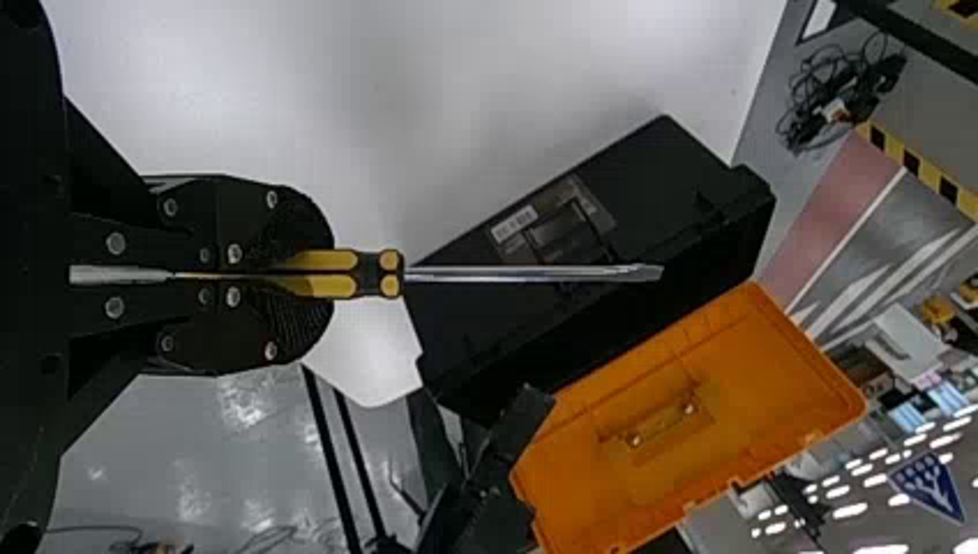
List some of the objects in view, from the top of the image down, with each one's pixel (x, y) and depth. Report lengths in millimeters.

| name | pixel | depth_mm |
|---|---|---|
| black cable bundle | [829, 72] | 1952 |
| black and orange toolbox | [676, 391] | 580 |

